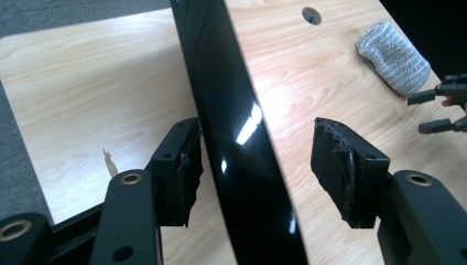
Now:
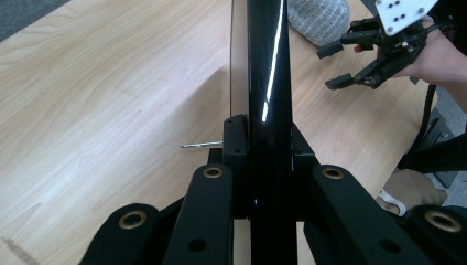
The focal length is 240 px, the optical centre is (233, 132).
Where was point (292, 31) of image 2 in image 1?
[374, 74]
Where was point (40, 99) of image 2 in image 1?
[170, 55]
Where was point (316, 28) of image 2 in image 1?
[400, 73]
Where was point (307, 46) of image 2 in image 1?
[386, 89]
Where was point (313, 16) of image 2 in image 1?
[398, 63]
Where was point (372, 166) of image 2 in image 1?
hidden
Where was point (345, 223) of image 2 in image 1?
on the gripper
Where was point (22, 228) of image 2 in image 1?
[121, 148]
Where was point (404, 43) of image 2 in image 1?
out of view
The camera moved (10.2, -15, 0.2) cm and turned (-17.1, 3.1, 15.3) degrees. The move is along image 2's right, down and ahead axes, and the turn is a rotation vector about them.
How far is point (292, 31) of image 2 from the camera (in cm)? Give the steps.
Same point in image 1: (374, 74)
Lens distortion: small
Without the rotation = (374, 74) rotated by (17.1, -3.1, -15.3) degrees = (344, -47)
Shift in y = -47 - 31 = -78 px
Pixels from centre = -47 - 132 = -179 px
Depth = (focal length × move down - pixels from centre × move ahead) / shift = (240 × (-15) - (-179) × 0.2) / (-78) = (-3600 - (-35.8)) / (-78) = -3564.2 / (-78) = 45.7 cm
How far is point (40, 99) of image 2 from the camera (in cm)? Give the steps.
Same point in image 1: (170, 55)
Lens distortion: small
Without the rotation = (170, 55) rotated by (17.1, -3.1, -15.3) degrees = (114, -11)
Shift in y = -11 - 99 = -110 px
Pixels from centre = -11 - 132 = -143 px
Depth = (focal length × move down - pixels from centre × move ahead) / shift = (240 × (-15) - (-143) × 0.2) / (-110) = (-3600 - (-28.6)) / (-110) = -3571.4 / (-110) = 32.5 cm
